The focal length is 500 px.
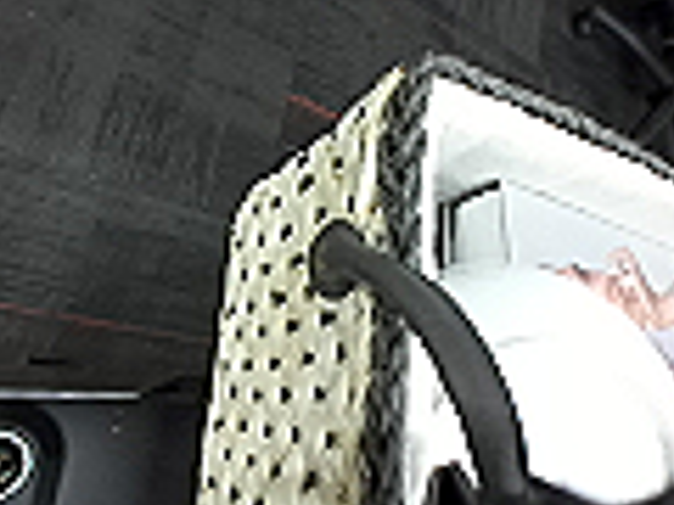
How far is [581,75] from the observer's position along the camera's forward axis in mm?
1365

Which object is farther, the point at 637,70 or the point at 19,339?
the point at 637,70

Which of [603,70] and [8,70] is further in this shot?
[603,70]

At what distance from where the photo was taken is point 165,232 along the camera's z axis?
30.18 inches

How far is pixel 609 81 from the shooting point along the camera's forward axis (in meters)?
1.439

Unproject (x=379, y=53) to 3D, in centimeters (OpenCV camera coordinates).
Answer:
(8.7, -39.9, 101.8)

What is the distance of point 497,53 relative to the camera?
120.0 centimetres

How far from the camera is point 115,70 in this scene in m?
0.769

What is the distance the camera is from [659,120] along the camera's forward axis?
129.6 cm

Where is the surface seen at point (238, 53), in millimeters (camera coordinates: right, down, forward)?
(-161, -332, 868)

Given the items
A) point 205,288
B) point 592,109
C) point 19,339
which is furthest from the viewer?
point 592,109

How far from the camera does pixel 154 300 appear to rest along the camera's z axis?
2.439ft

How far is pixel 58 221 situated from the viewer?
0.702m

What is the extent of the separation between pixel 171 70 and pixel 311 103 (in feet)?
0.783

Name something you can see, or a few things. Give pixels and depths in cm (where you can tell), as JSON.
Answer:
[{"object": "floor", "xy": [87, 148], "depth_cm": 73.5}, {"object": "basket", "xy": [322, 401]}]

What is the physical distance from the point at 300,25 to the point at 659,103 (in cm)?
103.2

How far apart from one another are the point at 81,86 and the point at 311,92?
36.6cm

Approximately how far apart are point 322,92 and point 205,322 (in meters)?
0.466
